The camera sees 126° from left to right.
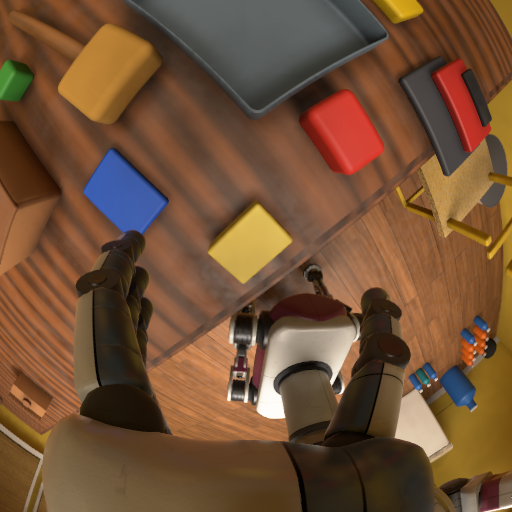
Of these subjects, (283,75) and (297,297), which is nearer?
(283,75)

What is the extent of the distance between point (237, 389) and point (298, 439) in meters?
0.376

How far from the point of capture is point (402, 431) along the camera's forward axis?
5.136 ft

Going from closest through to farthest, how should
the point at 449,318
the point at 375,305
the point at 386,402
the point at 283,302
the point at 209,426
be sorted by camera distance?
the point at 386,402 → the point at 375,305 → the point at 283,302 → the point at 449,318 → the point at 209,426

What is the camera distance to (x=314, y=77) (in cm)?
17.2

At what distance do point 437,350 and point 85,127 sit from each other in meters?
2.634

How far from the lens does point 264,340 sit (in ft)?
2.068

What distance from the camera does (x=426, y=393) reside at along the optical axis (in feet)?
6.573

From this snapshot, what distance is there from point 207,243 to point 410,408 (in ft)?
9.035

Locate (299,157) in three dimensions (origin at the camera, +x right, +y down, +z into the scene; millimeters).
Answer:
(49, -111, 244)

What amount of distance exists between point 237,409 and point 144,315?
1.936 metres

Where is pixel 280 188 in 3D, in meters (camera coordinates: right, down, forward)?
(0.028, -0.077, 0.257)

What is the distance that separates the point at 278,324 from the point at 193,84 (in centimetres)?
56.0

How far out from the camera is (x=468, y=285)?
4.385ft

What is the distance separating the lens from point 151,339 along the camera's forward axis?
33.1 cm

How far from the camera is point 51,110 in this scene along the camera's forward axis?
0.595ft

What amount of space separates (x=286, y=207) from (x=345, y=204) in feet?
0.248

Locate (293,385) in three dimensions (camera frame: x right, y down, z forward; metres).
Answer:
(0.107, 0.369, 0.587)

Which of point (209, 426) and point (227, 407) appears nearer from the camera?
point (227, 407)

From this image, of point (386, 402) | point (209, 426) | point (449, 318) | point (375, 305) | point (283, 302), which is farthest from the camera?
point (209, 426)

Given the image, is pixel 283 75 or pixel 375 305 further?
pixel 283 75

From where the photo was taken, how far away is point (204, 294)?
0.304 metres

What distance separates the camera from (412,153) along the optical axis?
24.5 centimetres
